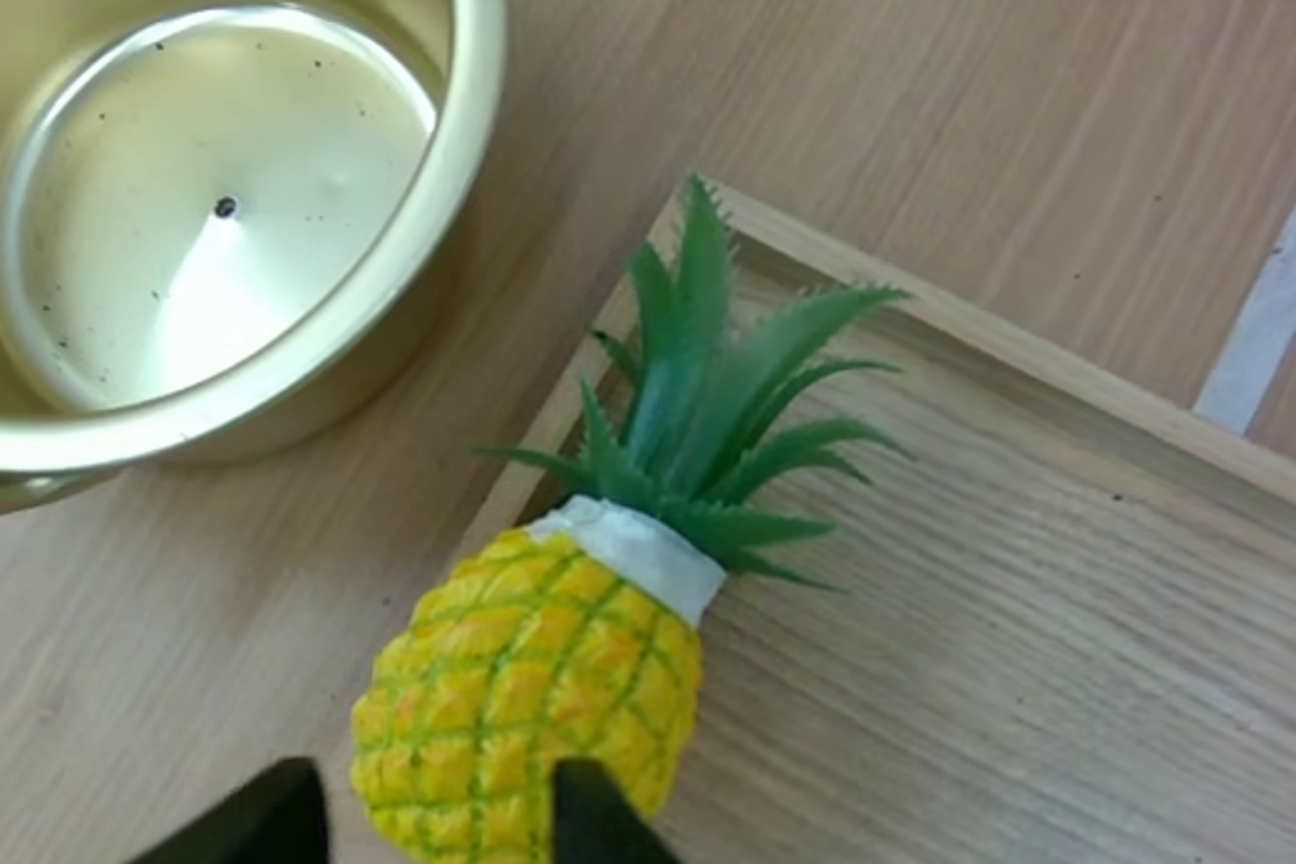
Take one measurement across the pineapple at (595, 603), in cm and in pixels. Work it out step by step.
Real size ≈ 12.1 cm
Edges: (417, 858), (813, 293)
Size in pixels = sqrt((813 - 417)^2 + (858 - 293)^2) = 690 px
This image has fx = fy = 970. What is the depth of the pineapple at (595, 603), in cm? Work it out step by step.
Depth = focal length * real size / size in pixels = 970 * 12.1 / 690 = 17.0 cm
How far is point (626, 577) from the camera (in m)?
0.165
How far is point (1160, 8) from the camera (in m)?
0.233
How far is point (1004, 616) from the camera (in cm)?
20.5
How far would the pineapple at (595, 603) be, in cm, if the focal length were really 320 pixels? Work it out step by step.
Depth = focal length * real size / size in pixels = 320 * 12.1 / 690 = 5.6 cm
